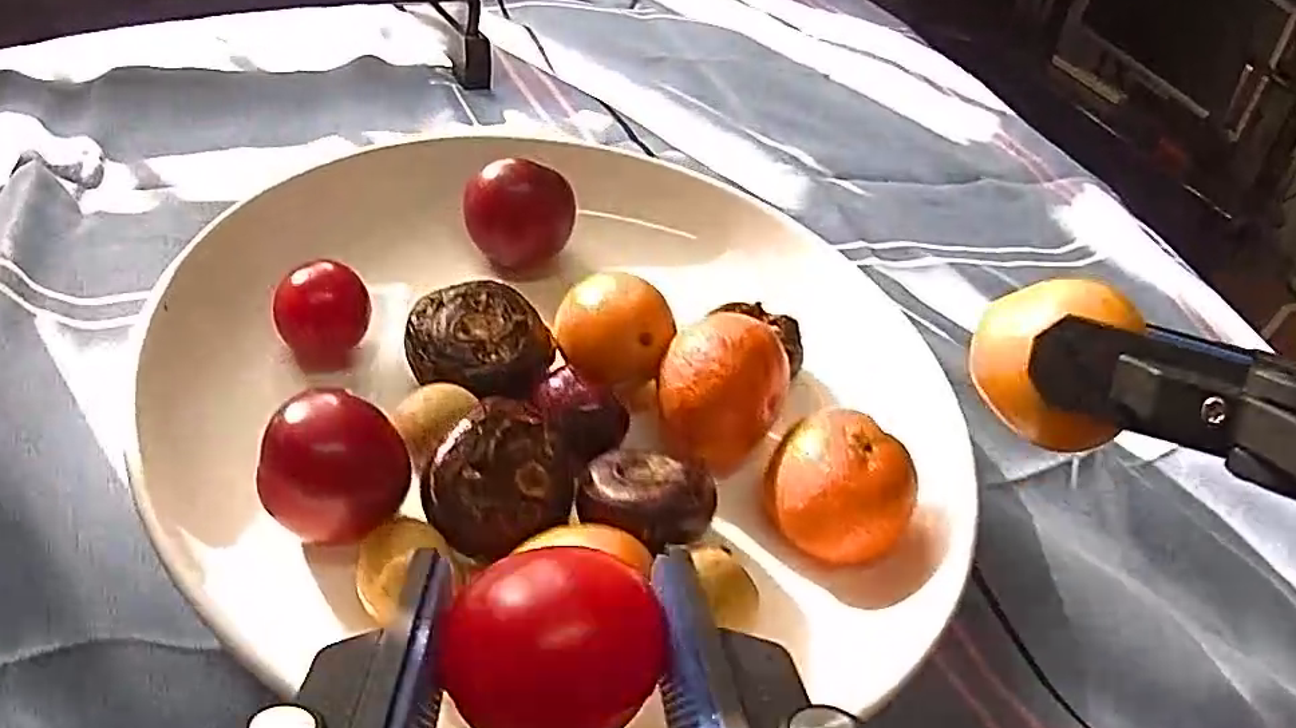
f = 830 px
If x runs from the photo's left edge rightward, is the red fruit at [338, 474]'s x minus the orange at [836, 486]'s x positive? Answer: no
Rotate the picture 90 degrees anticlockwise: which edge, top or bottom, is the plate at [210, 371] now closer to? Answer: bottom
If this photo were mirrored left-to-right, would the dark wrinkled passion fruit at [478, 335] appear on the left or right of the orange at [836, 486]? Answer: right
